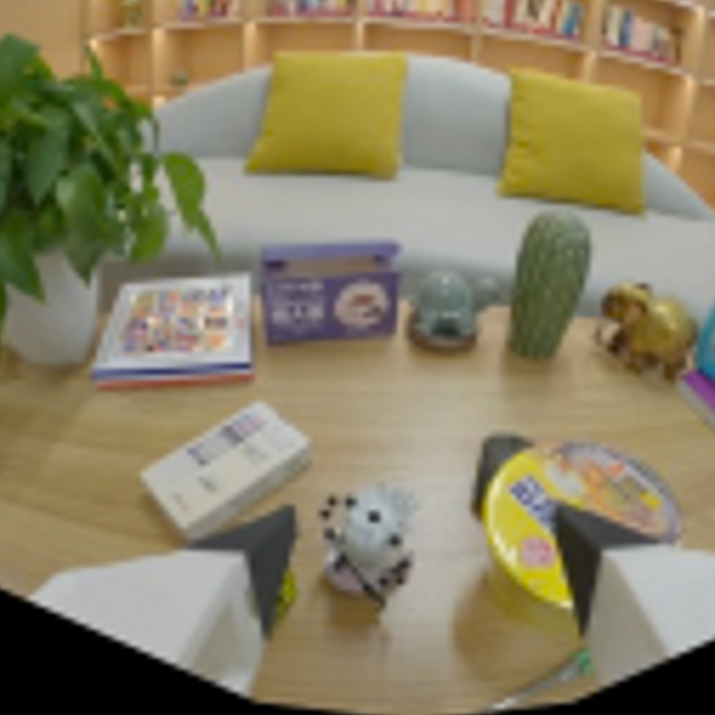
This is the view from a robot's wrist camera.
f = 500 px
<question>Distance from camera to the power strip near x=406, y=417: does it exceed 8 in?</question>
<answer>I can't answer that: there isn't a power strip in the photo.</answer>
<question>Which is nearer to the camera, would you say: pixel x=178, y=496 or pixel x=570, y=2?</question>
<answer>Pixel x=178, y=496 is in front.</answer>
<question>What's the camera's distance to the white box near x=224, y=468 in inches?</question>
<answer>Somewhere near 16.4 in.</answer>
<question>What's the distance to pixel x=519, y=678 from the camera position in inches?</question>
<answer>Its depth is about 11.4 in.</answer>
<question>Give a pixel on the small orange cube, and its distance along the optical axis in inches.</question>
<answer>The camera can't see the small orange cube from here.</answer>
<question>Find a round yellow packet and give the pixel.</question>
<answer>x=541, y=513</answer>
